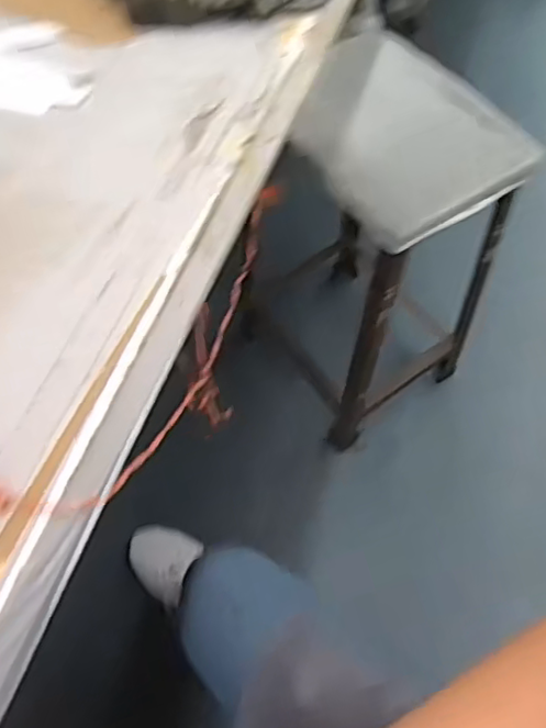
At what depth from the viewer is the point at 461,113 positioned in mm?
888

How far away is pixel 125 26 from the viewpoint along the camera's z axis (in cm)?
69.8

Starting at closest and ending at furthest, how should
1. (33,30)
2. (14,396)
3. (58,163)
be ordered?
(14,396), (58,163), (33,30)

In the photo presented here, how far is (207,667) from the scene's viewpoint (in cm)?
64.3

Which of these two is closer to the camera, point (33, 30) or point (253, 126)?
point (253, 126)

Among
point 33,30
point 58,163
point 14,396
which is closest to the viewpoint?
point 14,396

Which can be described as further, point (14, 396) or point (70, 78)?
point (70, 78)

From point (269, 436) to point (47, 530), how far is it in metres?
0.784

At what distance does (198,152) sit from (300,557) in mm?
779

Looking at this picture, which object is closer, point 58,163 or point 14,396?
point 14,396

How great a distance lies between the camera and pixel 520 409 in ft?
6.453

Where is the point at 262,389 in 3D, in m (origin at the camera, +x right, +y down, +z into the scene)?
(-0.020, 0.041, 1.194)

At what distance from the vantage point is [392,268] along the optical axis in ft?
2.833

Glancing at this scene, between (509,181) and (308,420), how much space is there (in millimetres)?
519

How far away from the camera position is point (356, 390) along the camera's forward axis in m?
1.074

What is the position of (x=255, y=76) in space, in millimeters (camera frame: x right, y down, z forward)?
(-17, -266, 636)

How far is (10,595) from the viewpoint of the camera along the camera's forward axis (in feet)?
1.311

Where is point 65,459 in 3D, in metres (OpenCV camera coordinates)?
(-0.130, 0.059, 0.439)

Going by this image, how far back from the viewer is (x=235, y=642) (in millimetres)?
629

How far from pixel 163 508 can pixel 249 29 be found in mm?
749

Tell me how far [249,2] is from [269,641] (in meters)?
0.589

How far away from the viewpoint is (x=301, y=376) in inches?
47.28

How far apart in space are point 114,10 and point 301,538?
2.745 ft
